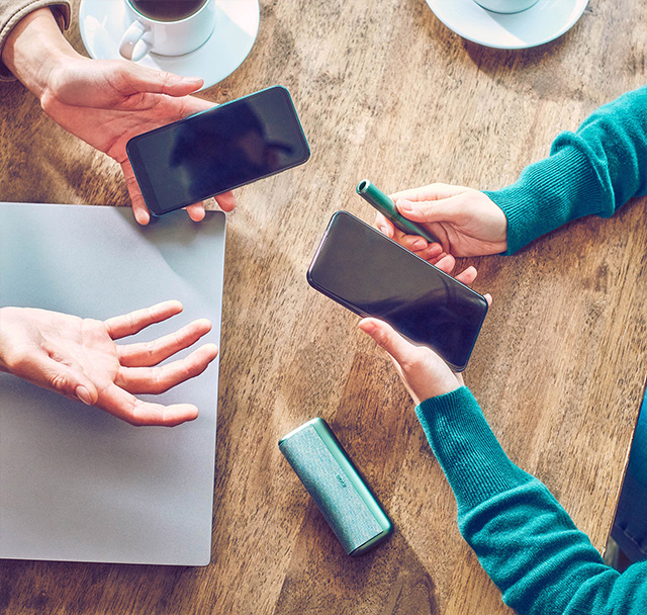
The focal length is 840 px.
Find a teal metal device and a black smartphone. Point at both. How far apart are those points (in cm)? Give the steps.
Teal metal device: at (336, 487), depth ≈ 67.9 cm
Black smartphone: at (217, 150), depth ≈ 69.3 cm
Difference in the image plane ≈ 29.3 cm
Depth difference = 69.3 - 67.9 = 1.4 cm
Distance = sqrt(difference in the image plane^2 + depth difference^2) = sqrt(29.3^2 + 1.4^2) = 29.3 cm
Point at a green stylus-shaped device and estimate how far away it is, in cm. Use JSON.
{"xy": [391, 210], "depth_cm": 69.9}
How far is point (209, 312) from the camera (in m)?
0.701
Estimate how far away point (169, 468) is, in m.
0.681
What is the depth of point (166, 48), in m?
0.710
